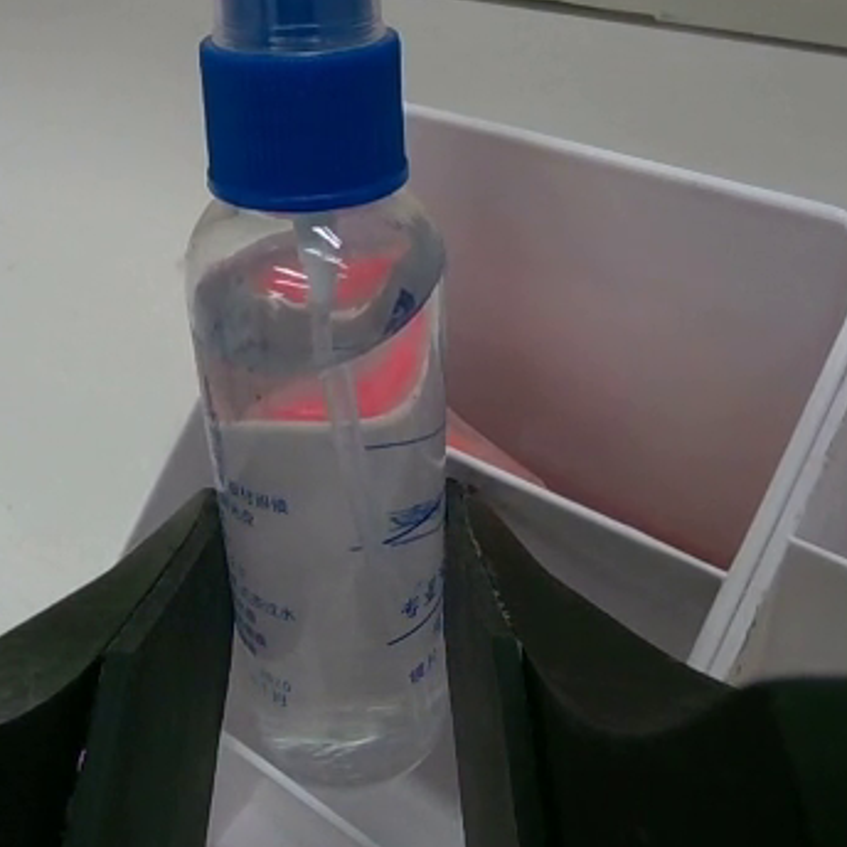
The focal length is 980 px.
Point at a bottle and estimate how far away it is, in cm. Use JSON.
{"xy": [313, 259], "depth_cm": 10.5}
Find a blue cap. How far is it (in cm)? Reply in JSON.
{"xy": [304, 107], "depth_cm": 9.9}
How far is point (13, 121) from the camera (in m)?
0.476
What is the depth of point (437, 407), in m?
0.123
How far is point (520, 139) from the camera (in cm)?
15.9
